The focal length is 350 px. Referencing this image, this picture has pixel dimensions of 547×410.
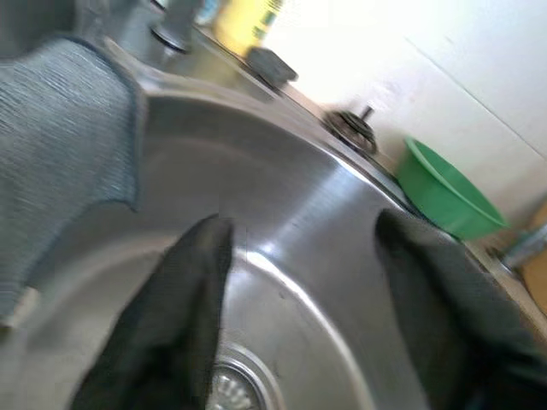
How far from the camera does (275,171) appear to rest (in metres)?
0.335

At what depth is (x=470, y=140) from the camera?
42.4 centimetres

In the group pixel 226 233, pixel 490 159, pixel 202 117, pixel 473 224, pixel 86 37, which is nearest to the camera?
pixel 226 233

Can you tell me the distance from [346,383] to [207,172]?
259 millimetres

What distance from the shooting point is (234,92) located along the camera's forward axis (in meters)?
0.305

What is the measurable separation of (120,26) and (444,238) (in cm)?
27.7

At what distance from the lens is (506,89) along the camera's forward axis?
39.1cm

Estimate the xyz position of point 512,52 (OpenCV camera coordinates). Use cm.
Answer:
(25.5, -15.7, 37.1)

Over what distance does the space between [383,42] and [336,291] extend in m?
0.279

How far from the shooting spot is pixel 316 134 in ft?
1.167

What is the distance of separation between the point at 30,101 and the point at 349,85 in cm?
33.5

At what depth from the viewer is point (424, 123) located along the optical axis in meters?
0.419

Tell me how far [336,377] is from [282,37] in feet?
1.224

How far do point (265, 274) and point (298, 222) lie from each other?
0.079m

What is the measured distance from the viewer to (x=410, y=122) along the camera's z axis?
16.54 inches

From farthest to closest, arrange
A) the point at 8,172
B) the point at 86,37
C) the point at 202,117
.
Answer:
the point at 202,117, the point at 86,37, the point at 8,172

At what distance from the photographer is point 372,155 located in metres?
0.385

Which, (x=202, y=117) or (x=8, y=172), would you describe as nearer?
(x=8, y=172)

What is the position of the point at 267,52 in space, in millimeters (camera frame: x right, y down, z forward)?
(-8, -160, 377)

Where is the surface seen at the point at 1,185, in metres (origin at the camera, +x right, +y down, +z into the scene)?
(-0.097, -0.005, 0.123)

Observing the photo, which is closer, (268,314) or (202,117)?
(202,117)

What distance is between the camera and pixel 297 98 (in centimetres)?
39.1
